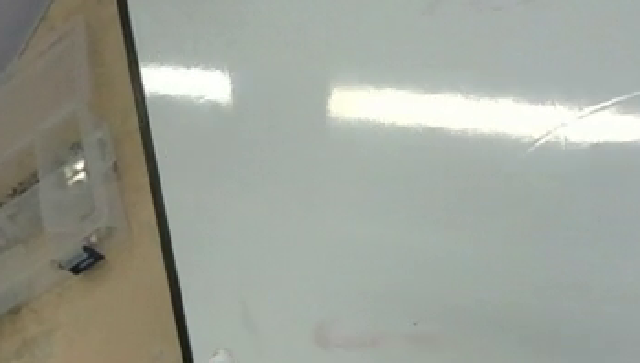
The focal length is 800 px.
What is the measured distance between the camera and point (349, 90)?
0.369 m

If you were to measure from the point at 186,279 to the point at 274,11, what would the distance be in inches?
5.61

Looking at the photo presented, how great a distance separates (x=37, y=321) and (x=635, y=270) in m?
0.430

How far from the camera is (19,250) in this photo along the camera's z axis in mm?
593

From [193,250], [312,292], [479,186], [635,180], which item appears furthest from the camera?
[193,250]

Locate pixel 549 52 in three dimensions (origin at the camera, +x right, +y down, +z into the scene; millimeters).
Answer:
(90, -50, 331)

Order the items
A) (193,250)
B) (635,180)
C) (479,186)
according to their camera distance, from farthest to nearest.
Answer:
(193,250), (479,186), (635,180)

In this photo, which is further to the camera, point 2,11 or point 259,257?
point 2,11

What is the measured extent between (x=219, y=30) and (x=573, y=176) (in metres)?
0.179

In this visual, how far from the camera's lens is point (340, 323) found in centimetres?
37.6

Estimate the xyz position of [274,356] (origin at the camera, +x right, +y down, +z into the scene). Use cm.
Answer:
(-2.3, 8.7, 39.1)

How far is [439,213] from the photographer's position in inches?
13.94

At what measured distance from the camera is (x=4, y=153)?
27.16 inches

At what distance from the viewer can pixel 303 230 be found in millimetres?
383

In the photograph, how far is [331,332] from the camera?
1.239ft

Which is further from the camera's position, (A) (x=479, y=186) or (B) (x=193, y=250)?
(B) (x=193, y=250)

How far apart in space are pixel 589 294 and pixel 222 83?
19.4 centimetres

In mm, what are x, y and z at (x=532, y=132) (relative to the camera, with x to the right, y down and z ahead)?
(85, -19, 336)

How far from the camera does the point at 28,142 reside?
653 millimetres

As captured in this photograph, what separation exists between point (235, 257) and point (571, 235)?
15.9cm

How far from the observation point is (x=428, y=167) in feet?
1.165

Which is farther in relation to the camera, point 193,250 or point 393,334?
point 193,250

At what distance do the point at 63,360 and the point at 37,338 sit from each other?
37mm
